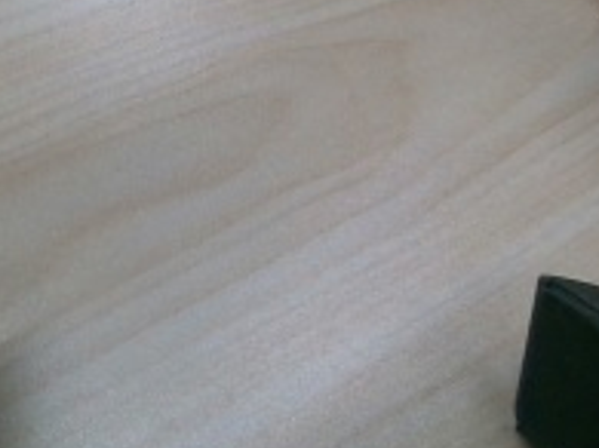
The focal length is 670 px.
the spot at pixel <4, 225> distance from lens:
11 centimetres
measured distance the spot at pixel <4, 225> to the spot at pixel <44, 329>:
2 centimetres
line length the spot at pixel <290, 271> to the spot at pixel <517, 250>:
4 centimetres
camera range to the spot at pixel <44, 329>:
10 centimetres
direct distance the spot at pixel <170, 231>–the spot at pixel <502, 148>:
7 centimetres
the spot at pixel <502, 148> distance to camera:
14 centimetres
the spot at pixel <290, 271> range from camera:
12 centimetres
range to the spot at pixel <170, 231>:
12 centimetres
